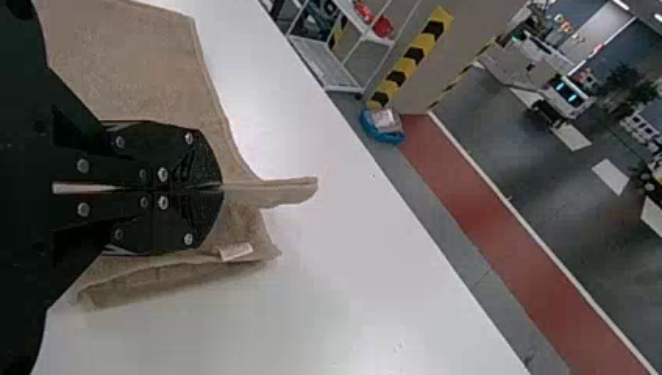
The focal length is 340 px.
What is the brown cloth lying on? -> A white tabletop.
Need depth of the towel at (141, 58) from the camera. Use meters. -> 0.384 m.
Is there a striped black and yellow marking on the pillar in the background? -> Yes, the pillar has black and yellow diagonal stripes on it.
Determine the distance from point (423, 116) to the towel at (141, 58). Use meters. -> ~2.899 m
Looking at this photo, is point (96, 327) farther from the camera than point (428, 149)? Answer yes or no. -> No
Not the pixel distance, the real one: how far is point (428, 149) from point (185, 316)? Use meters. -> approx 2.575 m
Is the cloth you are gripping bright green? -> No, it's brown.
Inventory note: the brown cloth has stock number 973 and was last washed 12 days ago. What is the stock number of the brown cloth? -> The brown cloth's stock number is 973.
